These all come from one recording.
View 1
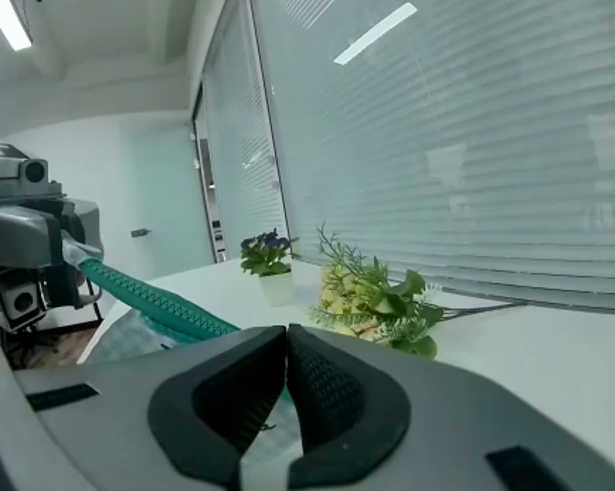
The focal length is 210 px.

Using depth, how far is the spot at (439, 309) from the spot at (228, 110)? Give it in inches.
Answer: It comes to 53.5 in.
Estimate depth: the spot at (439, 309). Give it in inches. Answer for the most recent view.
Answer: I'd estimate 9.3 in.
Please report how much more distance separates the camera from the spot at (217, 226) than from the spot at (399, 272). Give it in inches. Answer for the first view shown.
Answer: About 80.5 in further away.
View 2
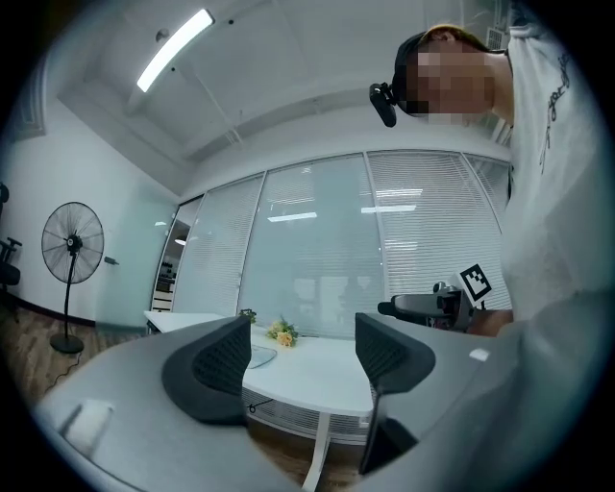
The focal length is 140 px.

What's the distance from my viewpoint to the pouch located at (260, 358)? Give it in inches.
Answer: Approximately 16.7 in.
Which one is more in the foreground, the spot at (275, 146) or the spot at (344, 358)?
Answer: The spot at (344, 358) is closer.
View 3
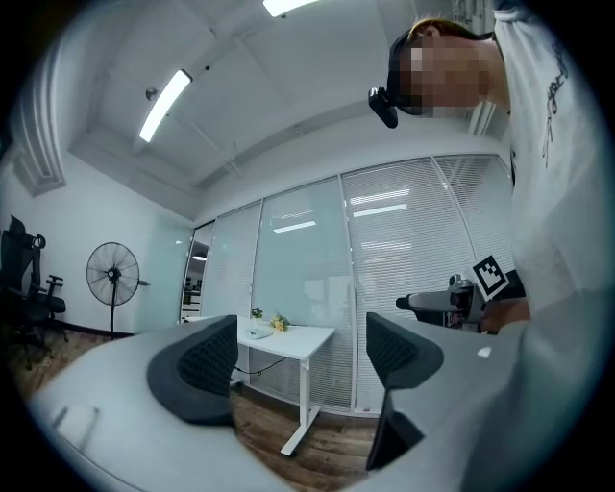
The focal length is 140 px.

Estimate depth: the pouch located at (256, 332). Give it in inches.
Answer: Looks like 31.5 in.
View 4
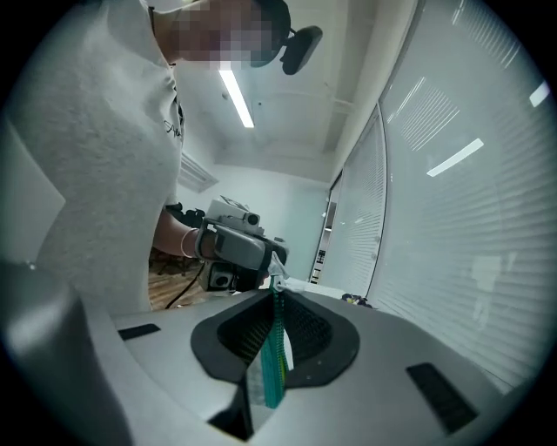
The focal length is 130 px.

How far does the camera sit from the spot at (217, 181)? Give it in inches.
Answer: About 121.4 in from the camera.
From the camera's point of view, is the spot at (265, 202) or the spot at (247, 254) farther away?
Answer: the spot at (265, 202)
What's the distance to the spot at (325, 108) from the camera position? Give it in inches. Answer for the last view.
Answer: Estimated at 69.9 in.
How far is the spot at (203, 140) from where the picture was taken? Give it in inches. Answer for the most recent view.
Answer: 102.1 in from the camera.
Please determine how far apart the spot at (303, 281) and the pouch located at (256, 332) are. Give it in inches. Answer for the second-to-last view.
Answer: 25.4 in
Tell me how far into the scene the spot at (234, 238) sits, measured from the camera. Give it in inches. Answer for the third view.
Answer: Somewhere near 77.9 in.
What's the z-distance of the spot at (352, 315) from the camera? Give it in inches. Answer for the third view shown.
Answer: Roughly 41.6 in.
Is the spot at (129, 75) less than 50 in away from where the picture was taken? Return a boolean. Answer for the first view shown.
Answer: false
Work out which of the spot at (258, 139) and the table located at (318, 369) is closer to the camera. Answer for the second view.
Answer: The nearer one is the table located at (318, 369).
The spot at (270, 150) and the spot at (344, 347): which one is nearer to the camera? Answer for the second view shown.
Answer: The spot at (344, 347) is closer.
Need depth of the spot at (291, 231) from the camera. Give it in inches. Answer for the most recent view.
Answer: It's roughly 104.6 in from the lens.
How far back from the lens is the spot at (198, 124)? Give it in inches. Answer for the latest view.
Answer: 89.4 in, roughly.
